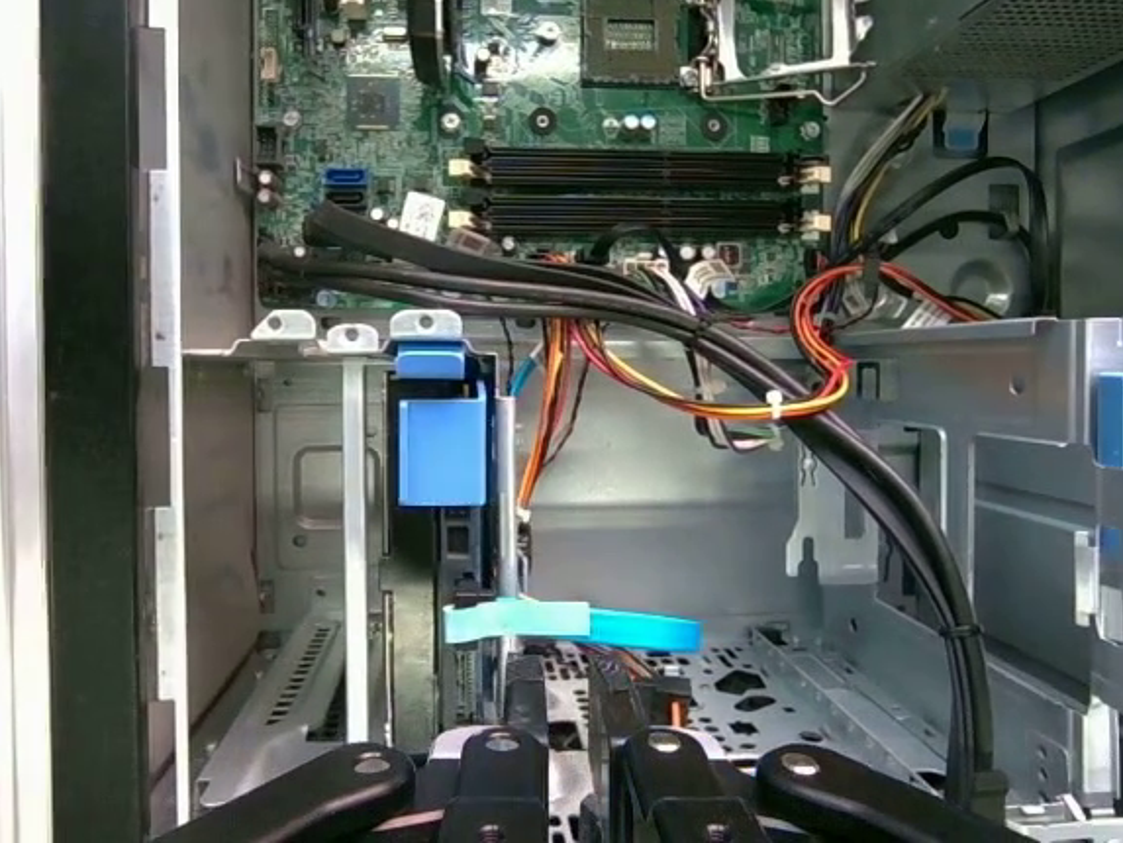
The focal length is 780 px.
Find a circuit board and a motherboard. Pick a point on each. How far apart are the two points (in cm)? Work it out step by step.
Circuit board: pixel (341, 99), depth ≈ 32.5 cm
Motherboard: pixel (477, 83), depth ≈ 32.8 cm
Offset in the image plane ≈ 5.7 cm
Depth offset = 32.8 - 32.5 = 0.3 cm
Straight-line distance = √(offset in the image plane² + depth offset²) = √(5.7² + 0.3²) = 5.7 cm
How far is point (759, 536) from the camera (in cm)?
36.0
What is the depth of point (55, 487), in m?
0.167
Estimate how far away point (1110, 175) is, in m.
0.318
